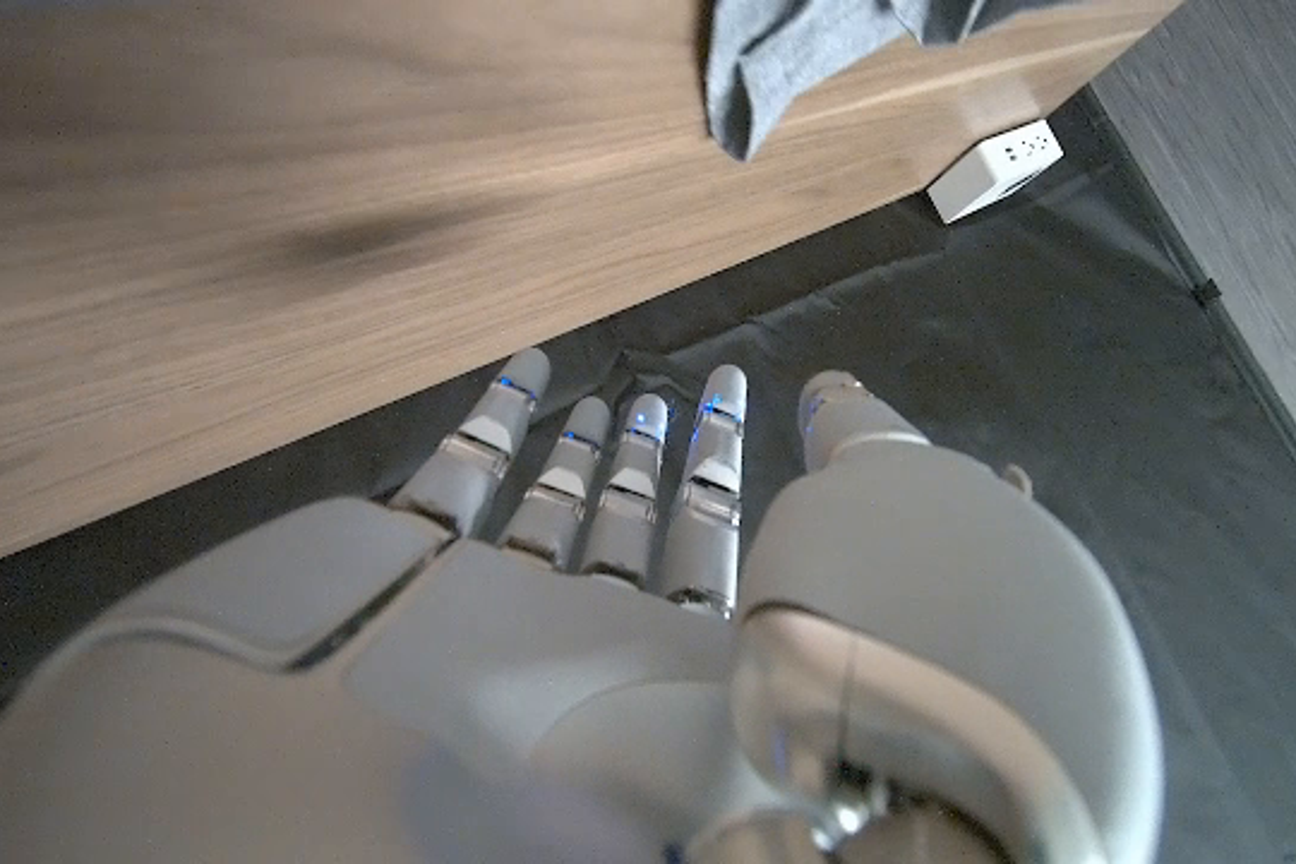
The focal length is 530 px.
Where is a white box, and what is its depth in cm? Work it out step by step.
Position in the image: (999, 164)
Opposite edges: (935, 204), (1052, 133)
Size in the image = √((1052 − 935)² + (204 − 133)²) = 137 px
Real size ≈ 14.4 cm
Distance = focal length × real size / size in the image = 530 × 14.4 / 137 = 55.7 cm
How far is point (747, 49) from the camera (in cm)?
20.5
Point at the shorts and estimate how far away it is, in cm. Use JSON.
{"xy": [826, 49], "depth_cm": 22.6}
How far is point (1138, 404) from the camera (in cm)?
61.2
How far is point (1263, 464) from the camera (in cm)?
66.1
